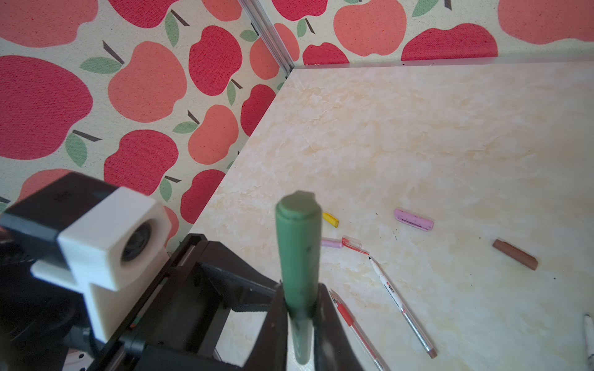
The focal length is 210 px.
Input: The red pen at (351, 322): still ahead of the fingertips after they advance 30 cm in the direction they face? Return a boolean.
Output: false
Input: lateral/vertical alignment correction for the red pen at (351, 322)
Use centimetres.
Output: 8.0 cm right and 24.1 cm down, then it's aligned.
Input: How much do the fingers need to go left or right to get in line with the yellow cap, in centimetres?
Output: It comes to 6.0 cm right.
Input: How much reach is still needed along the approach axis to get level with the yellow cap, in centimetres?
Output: The yellow cap is 26.7 cm ahead.
